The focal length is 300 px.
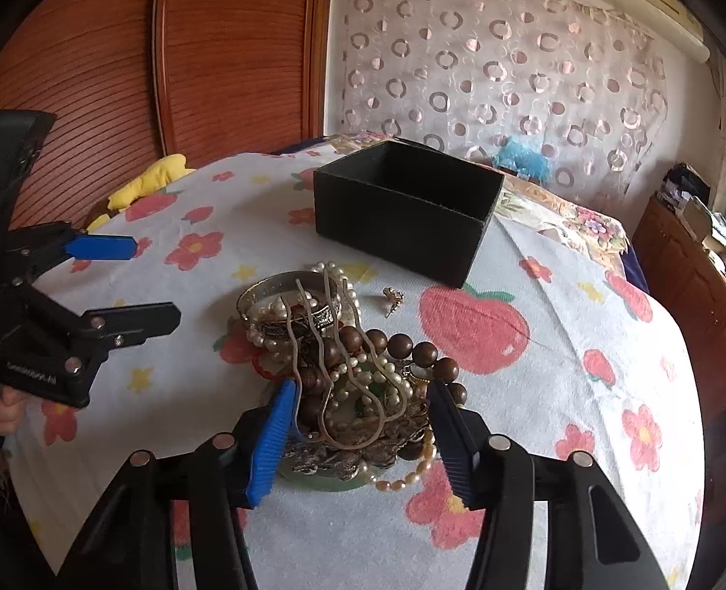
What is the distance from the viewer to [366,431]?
0.105 meters

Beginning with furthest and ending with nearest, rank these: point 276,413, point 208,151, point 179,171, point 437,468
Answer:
point 208,151, point 179,171, point 437,468, point 276,413

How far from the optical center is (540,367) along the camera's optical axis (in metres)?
0.158

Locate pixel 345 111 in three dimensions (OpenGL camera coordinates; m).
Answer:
(-0.134, 1.416, -1.966)

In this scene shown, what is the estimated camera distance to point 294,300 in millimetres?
154

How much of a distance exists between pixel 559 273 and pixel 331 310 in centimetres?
22.0

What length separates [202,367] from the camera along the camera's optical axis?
144 mm

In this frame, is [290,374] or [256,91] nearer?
[290,374]

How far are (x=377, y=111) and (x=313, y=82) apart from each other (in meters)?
0.935

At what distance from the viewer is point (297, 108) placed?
3.597 ft

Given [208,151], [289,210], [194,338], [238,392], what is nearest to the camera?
[238,392]

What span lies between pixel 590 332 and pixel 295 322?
0.217m

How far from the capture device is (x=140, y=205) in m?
0.288

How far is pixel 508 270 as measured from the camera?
0.744ft

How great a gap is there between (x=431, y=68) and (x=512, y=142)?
2.384 ft

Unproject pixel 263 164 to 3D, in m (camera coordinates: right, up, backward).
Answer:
(-0.137, 0.183, -0.370)

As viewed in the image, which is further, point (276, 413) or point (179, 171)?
point (179, 171)

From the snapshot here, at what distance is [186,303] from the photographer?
0.177m

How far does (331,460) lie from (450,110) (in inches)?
83.11

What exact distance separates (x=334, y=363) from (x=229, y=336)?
75 millimetres

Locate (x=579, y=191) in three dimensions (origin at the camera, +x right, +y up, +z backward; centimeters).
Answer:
(143.5, 71.2, -149.1)

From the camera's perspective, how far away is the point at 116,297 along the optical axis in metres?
0.176

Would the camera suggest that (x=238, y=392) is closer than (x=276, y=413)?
No
